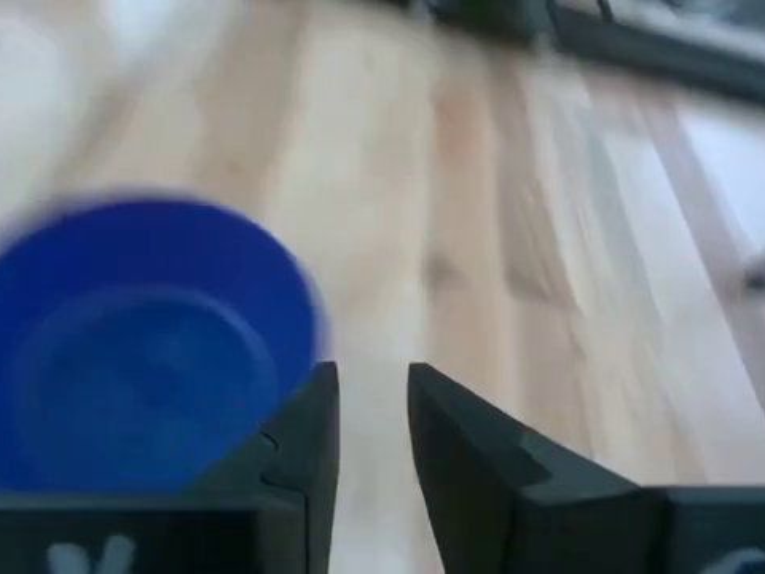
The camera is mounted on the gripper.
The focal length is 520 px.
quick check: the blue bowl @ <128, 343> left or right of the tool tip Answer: left
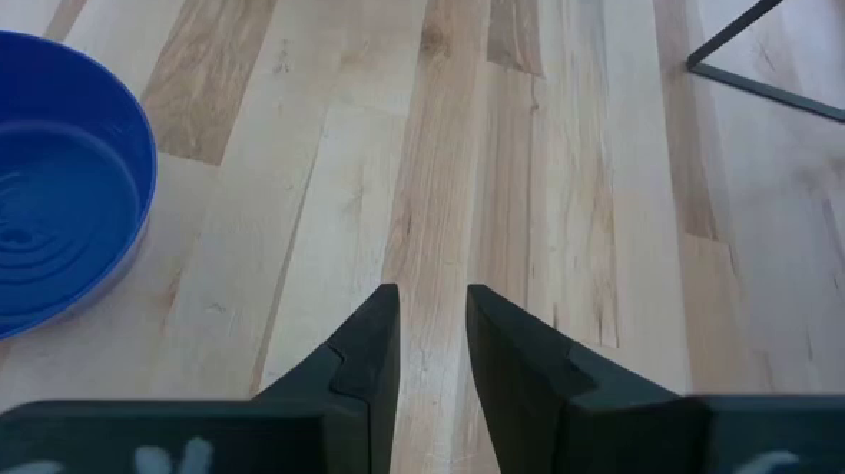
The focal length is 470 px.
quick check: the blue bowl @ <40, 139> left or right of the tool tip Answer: left
